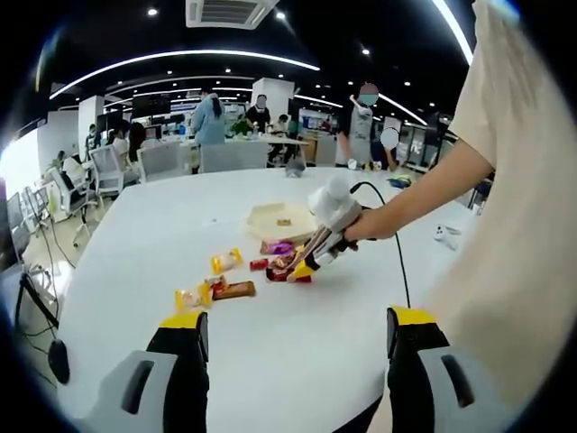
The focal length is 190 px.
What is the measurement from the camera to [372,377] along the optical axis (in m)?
0.20

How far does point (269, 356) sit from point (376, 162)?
5.884 feet

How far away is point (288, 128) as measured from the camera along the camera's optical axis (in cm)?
373.9

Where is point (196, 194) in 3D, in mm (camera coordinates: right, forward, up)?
(-410, 727, 120)

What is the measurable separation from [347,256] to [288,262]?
16.1 cm

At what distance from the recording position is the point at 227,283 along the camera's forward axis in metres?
0.36

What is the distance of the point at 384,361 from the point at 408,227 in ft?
1.88

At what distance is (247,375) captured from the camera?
202 millimetres

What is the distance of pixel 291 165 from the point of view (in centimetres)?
103.9

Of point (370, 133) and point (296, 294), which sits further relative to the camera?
point (370, 133)

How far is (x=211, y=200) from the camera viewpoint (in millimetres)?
689

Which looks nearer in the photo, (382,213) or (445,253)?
(382,213)

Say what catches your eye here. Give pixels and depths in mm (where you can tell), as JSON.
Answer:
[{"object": "tray", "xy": [270, 216], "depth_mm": 609}, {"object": "cable", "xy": [398, 241]}]

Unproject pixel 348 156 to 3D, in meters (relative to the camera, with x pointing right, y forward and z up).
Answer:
(0.475, 1.537, 0.572)

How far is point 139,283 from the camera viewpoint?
0.978 ft

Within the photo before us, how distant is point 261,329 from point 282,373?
0.09 m

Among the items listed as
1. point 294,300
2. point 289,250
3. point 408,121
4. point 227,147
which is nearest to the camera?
point 294,300

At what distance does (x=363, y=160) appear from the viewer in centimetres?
159.7
